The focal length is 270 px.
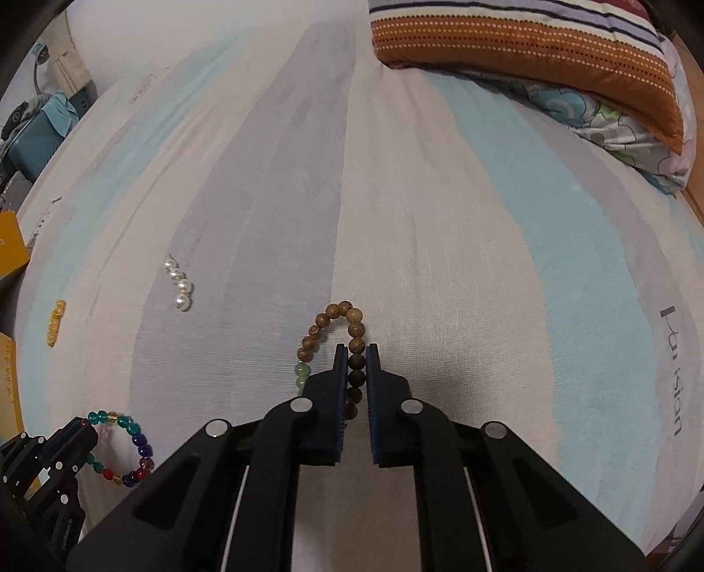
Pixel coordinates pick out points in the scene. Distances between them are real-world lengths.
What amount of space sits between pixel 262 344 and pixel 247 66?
62.3 centimetres

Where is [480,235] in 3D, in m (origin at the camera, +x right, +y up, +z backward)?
(0.094, 0.040, -0.193)

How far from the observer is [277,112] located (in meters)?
0.306

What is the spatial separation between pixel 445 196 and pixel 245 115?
1.004ft

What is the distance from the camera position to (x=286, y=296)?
171mm

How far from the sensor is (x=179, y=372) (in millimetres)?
145

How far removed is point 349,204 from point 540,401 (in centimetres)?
20.0

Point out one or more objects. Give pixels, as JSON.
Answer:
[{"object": "wooden bead bracelet", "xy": [328, 319]}]

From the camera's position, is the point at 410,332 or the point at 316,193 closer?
the point at 410,332

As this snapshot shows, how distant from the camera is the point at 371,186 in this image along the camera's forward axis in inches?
8.69

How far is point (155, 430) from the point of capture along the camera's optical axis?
0.409 ft

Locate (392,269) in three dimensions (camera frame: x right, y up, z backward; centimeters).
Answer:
(2.2, 1.2, -18.0)

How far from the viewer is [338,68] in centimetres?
39.0

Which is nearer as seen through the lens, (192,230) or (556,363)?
(556,363)

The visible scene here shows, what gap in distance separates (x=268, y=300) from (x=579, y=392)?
224mm

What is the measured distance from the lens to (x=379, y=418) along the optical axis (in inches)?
2.79

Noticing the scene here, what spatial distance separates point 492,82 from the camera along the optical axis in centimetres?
38.7

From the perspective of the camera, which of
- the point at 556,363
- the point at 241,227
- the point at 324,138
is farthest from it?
the point at 324,138
